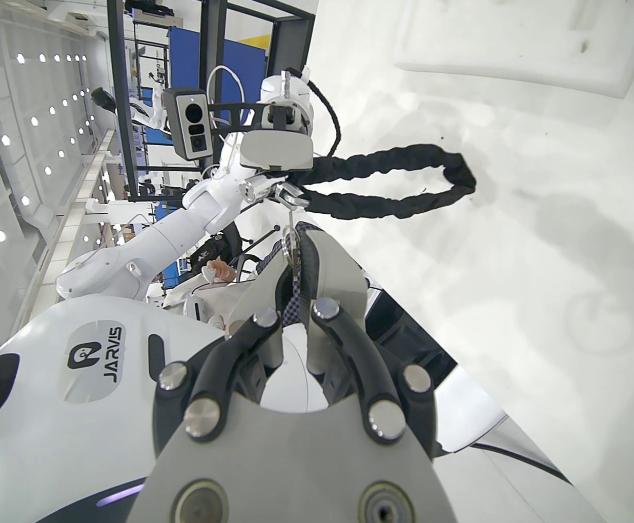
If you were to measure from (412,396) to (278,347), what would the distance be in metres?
0.04

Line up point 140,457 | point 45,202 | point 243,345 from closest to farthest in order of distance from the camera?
point 243,345 → point 140,457 → point 45,202

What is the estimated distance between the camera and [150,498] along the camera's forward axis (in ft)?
0.15

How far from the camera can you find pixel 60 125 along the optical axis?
4186 millimetres

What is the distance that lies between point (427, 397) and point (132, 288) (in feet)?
1.75

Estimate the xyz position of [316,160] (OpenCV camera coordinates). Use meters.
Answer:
(-0.002, -0.092, 0.220)

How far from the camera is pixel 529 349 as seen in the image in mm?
328

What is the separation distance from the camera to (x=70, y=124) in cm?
448.5

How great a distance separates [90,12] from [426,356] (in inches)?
292.31

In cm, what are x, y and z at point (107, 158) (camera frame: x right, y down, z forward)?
(-448.1, -219.0, 470.8)

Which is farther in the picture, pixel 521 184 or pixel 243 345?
pixel 521 184

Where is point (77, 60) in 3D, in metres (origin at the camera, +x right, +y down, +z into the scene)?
(-5.155, -4.326, 4.310)

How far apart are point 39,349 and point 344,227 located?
0.55 metres

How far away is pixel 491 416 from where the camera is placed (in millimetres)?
658

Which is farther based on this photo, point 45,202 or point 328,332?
point 45,202

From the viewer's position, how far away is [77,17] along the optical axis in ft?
12.55

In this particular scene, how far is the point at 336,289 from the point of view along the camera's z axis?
10.3 cm

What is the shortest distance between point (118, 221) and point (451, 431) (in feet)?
18.81

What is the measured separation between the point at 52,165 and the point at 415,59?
21.028 feet

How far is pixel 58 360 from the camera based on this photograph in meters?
0.24

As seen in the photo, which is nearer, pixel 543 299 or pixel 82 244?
pixel 543 299

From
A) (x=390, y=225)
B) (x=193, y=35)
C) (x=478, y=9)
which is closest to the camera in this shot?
(x=478, y=9)

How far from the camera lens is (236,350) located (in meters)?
0.07
